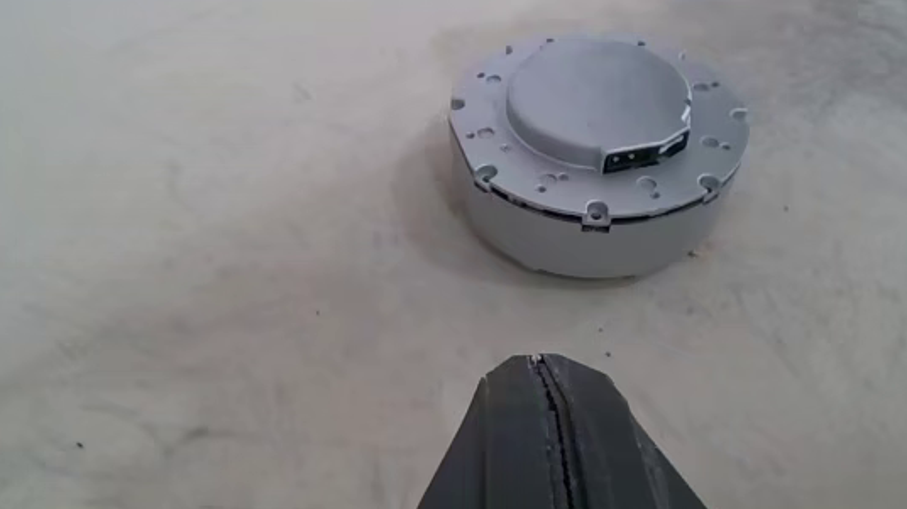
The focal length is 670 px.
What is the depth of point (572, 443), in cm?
7.1
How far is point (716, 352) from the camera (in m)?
0.20
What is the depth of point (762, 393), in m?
0.19
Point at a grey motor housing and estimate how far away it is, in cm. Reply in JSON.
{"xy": [601, 146], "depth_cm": 19.6}
